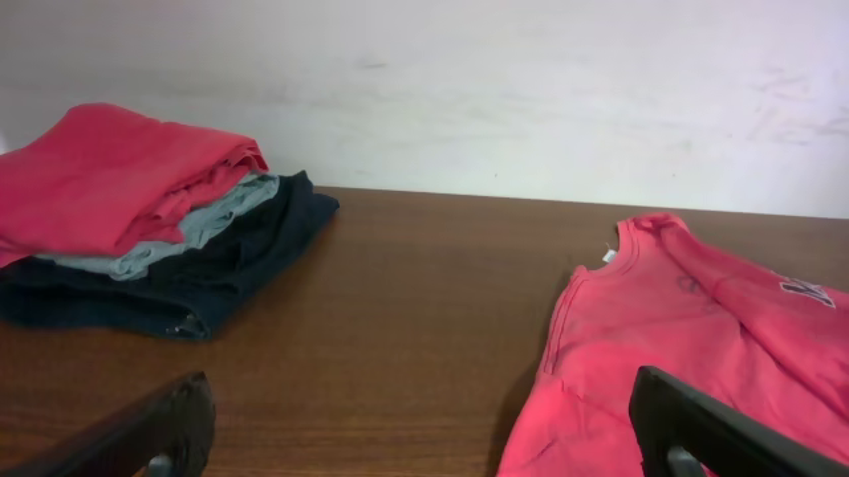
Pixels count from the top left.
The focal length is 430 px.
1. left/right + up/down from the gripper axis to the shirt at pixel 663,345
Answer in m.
The gripper should go 0.204 metres to the right and 0.171 metres down.
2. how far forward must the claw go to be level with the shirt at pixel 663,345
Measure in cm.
22.0 centimetres along the approach axis.
